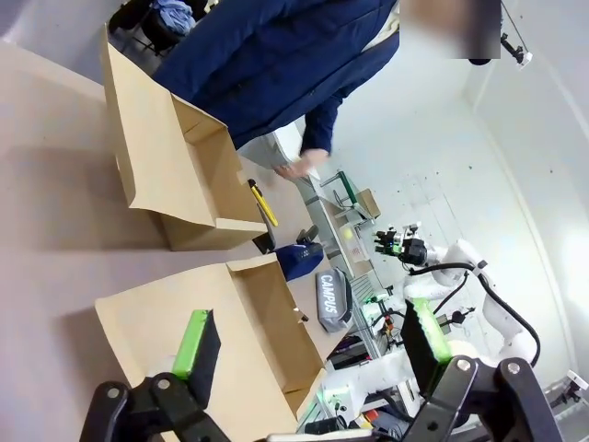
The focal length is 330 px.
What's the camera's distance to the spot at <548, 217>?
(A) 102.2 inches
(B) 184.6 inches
(A)
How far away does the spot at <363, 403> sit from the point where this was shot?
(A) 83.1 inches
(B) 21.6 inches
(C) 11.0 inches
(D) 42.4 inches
(D)
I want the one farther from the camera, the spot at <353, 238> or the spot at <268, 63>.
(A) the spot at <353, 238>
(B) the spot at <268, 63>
(A)
